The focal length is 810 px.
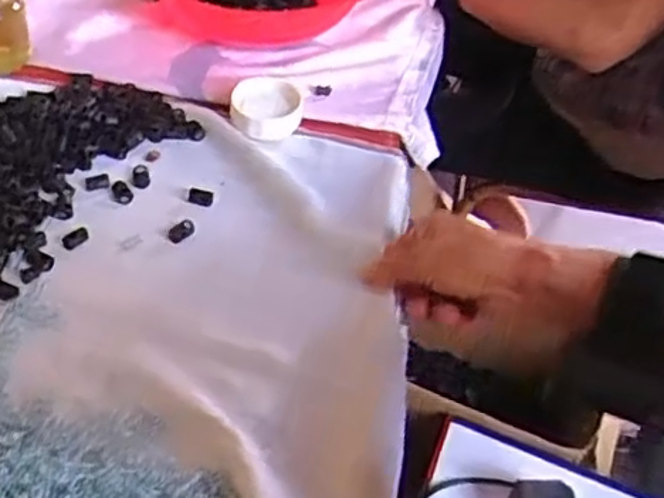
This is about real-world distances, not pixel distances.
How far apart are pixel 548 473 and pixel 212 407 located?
1.620 ft

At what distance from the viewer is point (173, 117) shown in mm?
704

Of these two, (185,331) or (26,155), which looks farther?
(26,155)

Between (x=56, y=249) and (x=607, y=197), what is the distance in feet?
2.35

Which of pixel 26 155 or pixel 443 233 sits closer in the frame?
pixel 443 233

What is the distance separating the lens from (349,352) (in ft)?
1.77

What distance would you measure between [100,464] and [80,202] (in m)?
0.24

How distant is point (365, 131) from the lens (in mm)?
739

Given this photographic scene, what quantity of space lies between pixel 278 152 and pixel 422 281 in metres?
0.21

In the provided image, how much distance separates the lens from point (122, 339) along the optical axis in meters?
0.52

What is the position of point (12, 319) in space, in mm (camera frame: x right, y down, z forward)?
(-217, 49, 525)

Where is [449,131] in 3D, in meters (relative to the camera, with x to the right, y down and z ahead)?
(0.131, -0.140, 0.986)

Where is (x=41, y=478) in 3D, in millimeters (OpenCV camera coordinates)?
(-158, 125, 430)

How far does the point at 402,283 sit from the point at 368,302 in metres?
0.03

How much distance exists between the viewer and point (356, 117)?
75.1 centimetres

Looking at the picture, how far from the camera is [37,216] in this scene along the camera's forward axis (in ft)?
1.94

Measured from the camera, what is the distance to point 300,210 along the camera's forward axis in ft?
2.11

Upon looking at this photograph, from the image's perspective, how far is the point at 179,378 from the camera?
0.51 m

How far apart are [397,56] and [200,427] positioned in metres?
0.49

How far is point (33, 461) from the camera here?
436 mm
